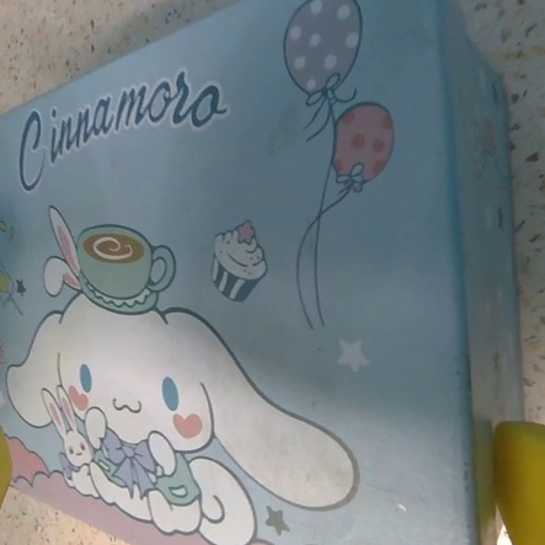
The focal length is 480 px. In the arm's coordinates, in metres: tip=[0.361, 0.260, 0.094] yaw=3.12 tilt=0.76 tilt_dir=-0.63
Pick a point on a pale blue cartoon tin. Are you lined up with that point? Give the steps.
Pale blue cartoon tin: pixel (239, 239)
Going straight down, the gripper lands at: (267, 435)
Error right in the image: about -0.005 m
Error up in the image: about 0.040 m
Image right, in the arm's axes = (cos(yaw), sin(yaw)) = (cos(3.12), sin(3.12)) = (-1.000, 0.022)
Image up, in the arm's axes = (-sin(yaw), cos(yaw)) = (-0.022, -1.000)
Move = error right * image right + error up * image up = -0.005 * (-1.000, 0.022) + 0.040 * (-0.022, -1.000) = (0.004, -0.040) m
New position = tip + move = (0.361, 0.260) + (0.004, -0.040) = (0.365, 0.220) m
Distance to move = sqrt(0.004^2 + (-0.040)^2) = 0.040 m
Lined up (within 0.02 m)? 0.040 >= 0.02, so no
